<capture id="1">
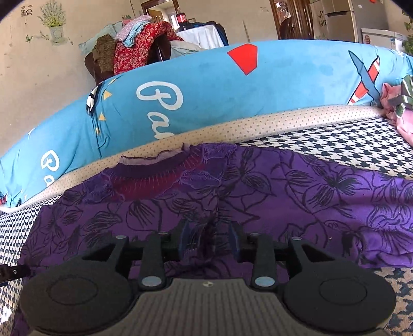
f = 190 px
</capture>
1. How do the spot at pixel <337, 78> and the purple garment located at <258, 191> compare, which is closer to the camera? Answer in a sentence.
Out of the spot at pixel <337, 78> and the purple garment located at <258, 191>, closest to the camera is the purple garment located at <258, 191>.
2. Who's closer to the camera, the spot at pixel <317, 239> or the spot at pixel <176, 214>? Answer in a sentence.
From the camera's viewpoint, the closer of the spot at pixel <317, 239> and the spot at pixel <176, 214> is the spot at pixel <317, 239>.
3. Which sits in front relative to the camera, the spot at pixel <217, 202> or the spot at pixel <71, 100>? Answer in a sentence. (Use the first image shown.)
In the comparison between the spot at pixel <217, 202> and the spot at pixel <71, 100>, the closer to the camera is the spot at pixel <217, 202>.
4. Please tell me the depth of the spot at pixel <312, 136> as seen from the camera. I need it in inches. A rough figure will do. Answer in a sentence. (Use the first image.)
The z-distance from the camera to the spot at pixel <312, 136> is 12 in.
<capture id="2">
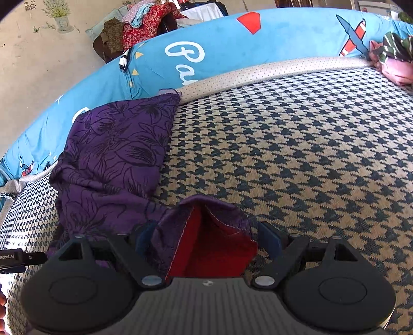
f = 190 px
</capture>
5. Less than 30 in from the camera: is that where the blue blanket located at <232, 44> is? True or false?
true
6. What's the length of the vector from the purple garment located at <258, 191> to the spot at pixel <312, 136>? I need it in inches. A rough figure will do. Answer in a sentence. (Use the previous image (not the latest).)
Measured in 3D, the distance from the purple garment located at <258, 191> to the spot at pixel <312, 136> is 7 in.
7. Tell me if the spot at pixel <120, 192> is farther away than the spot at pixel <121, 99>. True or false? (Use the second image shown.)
false
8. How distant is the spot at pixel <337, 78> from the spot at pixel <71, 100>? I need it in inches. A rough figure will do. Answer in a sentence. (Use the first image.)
The 3D distance between the spot at pixel <71, 100> and the spot at pixel <337, 78> comes to 58 in.
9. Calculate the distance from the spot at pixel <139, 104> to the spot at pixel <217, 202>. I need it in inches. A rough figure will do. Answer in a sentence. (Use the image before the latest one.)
Taking depth into account, the spot at pixel <139, 104> and the spot at pixel <217, 202> are 10 in apart.
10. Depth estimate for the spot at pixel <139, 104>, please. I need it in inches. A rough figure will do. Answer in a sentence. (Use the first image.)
The picture puts the spot at pixel <139, 104> at a depth of 13 in.
